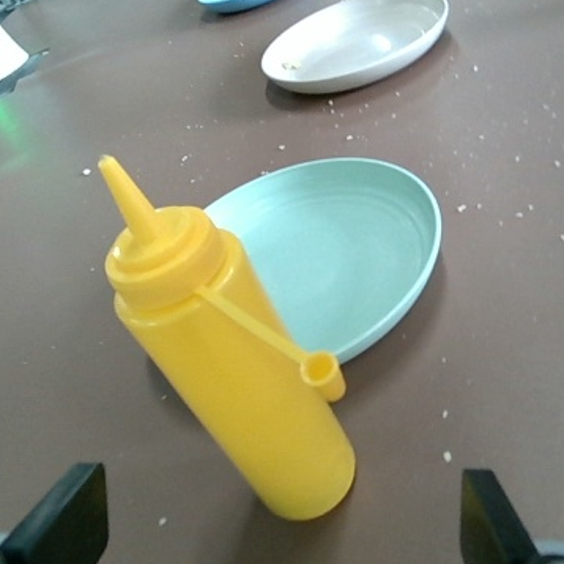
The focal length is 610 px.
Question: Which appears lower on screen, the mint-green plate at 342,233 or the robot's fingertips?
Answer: the robot's fingertips

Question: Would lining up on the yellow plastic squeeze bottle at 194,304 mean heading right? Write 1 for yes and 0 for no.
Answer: 0

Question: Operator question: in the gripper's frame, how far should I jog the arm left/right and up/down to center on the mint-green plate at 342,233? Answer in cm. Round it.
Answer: 2 cm right, 5 cm up

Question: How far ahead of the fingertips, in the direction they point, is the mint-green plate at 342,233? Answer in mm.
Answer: 256 mm

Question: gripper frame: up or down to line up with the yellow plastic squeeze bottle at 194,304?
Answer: up

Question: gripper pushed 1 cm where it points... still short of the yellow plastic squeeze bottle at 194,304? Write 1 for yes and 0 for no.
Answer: 1

